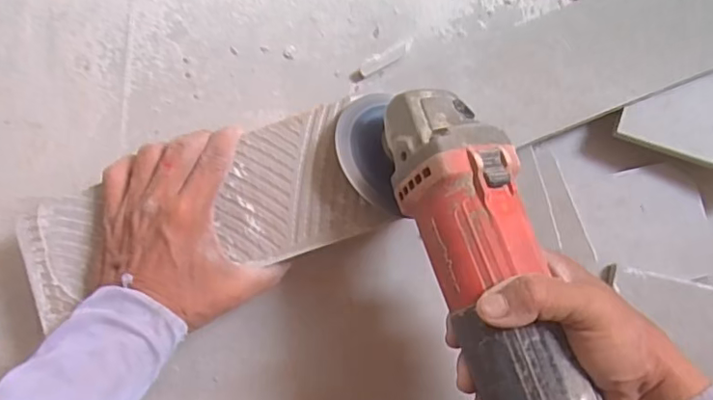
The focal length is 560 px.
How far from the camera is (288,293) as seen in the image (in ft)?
1.477

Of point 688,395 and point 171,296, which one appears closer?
point 688,395

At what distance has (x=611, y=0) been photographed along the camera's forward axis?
449 mm

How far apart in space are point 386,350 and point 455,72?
23.0 cm

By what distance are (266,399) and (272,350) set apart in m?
0.038

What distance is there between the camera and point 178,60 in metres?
0.475

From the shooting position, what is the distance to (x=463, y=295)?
1.024ft

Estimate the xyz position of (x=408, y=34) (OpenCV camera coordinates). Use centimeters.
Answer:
(4.4, -14.0, 47.2)

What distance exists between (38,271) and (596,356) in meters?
0.368

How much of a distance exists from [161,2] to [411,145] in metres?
0.281

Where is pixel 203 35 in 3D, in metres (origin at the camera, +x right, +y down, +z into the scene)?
(-0.130, -0.140, 0.478)

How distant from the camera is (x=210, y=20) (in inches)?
18.83

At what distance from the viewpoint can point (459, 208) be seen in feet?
1.042

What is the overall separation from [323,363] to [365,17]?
287mm

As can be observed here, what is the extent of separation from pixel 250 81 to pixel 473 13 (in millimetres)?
196

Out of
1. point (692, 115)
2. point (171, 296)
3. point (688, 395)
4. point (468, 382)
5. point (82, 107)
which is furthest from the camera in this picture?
point (82, 107)

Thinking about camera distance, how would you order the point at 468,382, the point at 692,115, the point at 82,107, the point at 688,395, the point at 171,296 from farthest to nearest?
1. the point at 82,107
2. the point at 692,115
3. the point at 171,296
4. the point at 468,382
5. the point at 688,395

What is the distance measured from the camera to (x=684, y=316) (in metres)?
0.433

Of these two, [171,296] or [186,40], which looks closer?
[171,296]

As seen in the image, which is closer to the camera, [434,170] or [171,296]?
[434,170]

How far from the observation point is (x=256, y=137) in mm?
405

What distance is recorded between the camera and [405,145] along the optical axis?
1.127 ft

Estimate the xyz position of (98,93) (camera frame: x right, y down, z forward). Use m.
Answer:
(-0.216, -0.089, 0.473)
